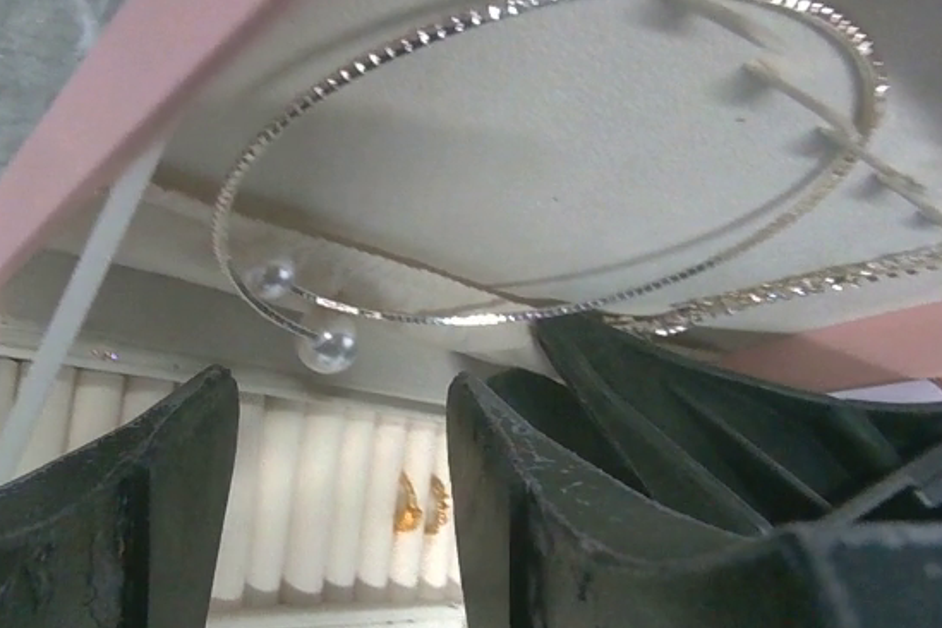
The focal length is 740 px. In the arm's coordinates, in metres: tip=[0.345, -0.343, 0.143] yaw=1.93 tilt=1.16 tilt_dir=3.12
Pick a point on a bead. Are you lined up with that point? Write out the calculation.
Bead: pixel (328, 350)
Going straight down, the gripper lands at: (100, 388)
Gap right in the image: about 0.014 m
Gap up in the image: about 0.009 m
Image right, in the arm's axes = (cos(yaw), sin(yaw)) = (cos(1.93), sin(1.93)) = (-0.352, 0.936)
Image up, in the arm's axes = (-sin(yaw), cos(yaw)) = (-0.936, -0.352)
Move = gap right * image right + gap up * image up = 0.014 * (-0.352, 0.936) + 0.009 * (-0.936, -0.352) = (-0.013, 0.010) m
New position = tip + move = (0.345, -0.343) + (-0.013, 0.010) = (0.332, -0.333) m
Distance to move = sqrt((-0.013)^2 + 0.010^2) = 0.016 m
Lined up (within 0.02 m)? 0.016 < 0.02, so yes
